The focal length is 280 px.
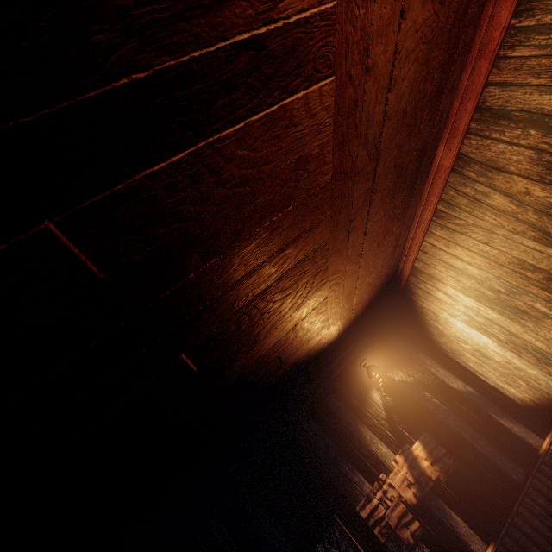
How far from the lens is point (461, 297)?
425cm

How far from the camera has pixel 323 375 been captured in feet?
17.4

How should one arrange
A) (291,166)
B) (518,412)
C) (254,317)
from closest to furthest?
(291,166)
(254,317)
(518,412)

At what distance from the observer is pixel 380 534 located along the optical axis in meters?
3.92

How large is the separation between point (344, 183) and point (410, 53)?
93cm

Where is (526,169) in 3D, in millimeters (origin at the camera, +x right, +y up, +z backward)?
(2470, 1050, -2721)

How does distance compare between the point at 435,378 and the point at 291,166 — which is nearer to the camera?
the point at 291,166

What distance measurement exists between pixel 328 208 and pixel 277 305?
0.99m

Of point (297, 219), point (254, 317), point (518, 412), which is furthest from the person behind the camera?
point (518, 412)

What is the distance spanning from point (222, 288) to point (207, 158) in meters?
0.88

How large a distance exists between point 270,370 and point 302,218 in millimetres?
2048

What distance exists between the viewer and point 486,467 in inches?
166

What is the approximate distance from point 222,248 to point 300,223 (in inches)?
28.0

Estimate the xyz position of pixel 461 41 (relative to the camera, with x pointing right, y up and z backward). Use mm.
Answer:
(1519, 1922, -2266)

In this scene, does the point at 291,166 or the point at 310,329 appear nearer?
the point at 291,166

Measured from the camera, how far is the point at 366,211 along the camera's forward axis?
2.80 metres

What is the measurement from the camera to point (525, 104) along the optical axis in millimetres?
2453

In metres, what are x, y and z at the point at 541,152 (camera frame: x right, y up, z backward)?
(2.46, 1.15, -2.56)

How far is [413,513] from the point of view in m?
4.02

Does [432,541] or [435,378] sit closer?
[432,541]

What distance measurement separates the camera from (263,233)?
1898mm

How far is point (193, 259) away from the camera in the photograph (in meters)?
1.61

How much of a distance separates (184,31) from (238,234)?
973 mm
